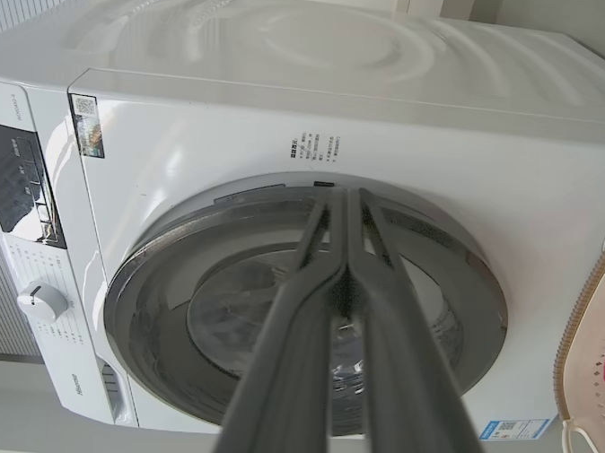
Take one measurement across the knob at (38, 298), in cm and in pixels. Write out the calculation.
Actual span ≈ 6.0 cm
Endpoints: (27, 287), (58, 318)
Apparent span = √((58 - 27)² + (318 - 287)²) = 44 px
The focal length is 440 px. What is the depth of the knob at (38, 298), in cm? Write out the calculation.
Depth = focal length · actual span / apparent span = 440 · 6.0 / 44 = 60.0 cm
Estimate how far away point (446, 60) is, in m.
0.660
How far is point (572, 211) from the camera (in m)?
0.511
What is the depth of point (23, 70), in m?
0.460
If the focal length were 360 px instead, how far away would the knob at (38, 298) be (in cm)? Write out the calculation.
Depth = focal length · actual span / apparent span = 360 · 6.0 / 44 = 49.1 cm
